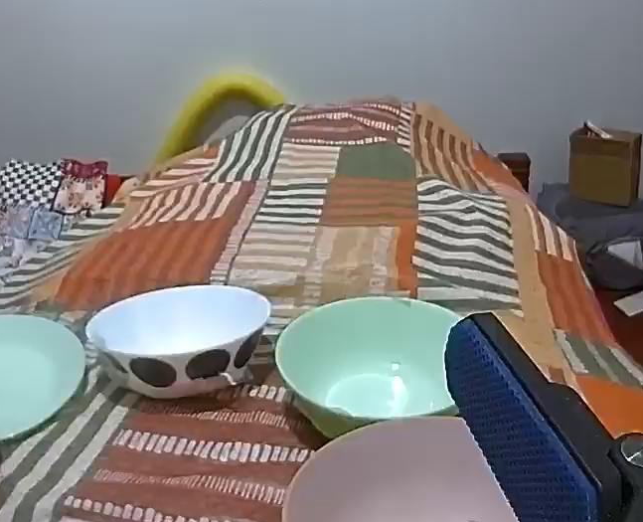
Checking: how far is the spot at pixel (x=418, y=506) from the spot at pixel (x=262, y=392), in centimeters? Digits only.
16.2
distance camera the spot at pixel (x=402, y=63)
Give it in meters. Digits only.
1.727
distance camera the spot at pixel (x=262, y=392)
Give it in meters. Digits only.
0.451
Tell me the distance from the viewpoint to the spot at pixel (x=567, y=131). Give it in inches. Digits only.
71.6
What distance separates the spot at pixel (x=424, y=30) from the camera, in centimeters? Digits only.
167.9
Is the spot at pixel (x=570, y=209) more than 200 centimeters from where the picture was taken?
no
